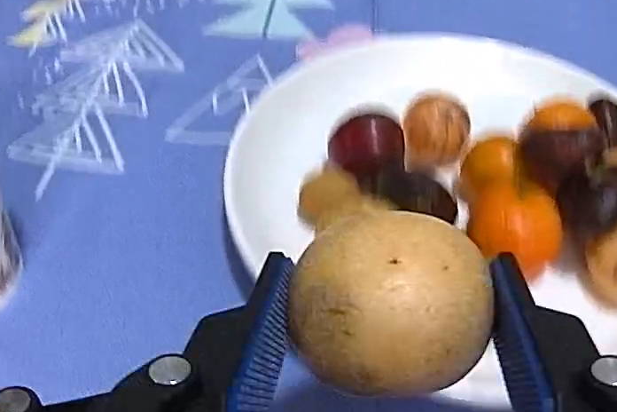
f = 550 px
Jaw opening for the large tan round fruit?
(1) 4.2 cm
(2) 1.8 cm
(3) 2.8 cm
(1) 4.2 cm
Looking at this photo, what's the depth of the white plate?
(1) 16.4 cm
(2) 29.0 cm
(2) 29.0 cm
Find the depth of the large tan round fruit.
(1) 9.9 cm
(2) 7.0 cm
(1) 9.9 cm
